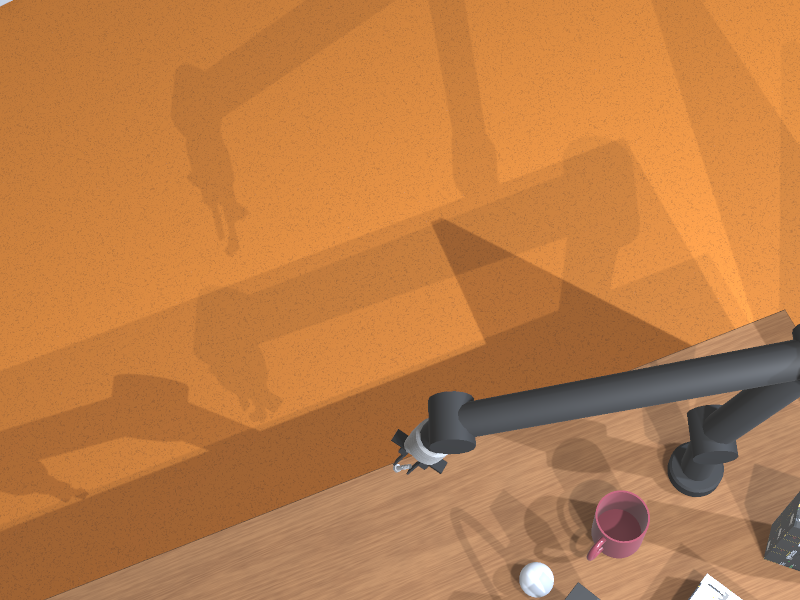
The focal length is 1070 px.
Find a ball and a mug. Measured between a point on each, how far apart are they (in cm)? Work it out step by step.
Ball: pixel (536, 579), depth ≈ 174.7 cm
Mug: pixel (619, 524), depth ≈ 182.5 cm
Offset in the image plane ≈ 16.8 cm
Depth offset = 182.5 - 174.7 = 7.8 cm
Distance = sqrt(offset in the image plane^2 + depth offset^2) = sqrt(16.8^2 + 7.8^2) = 18.5 cm
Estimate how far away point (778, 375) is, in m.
1.400
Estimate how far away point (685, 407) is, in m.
1.908
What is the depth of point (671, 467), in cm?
182.9
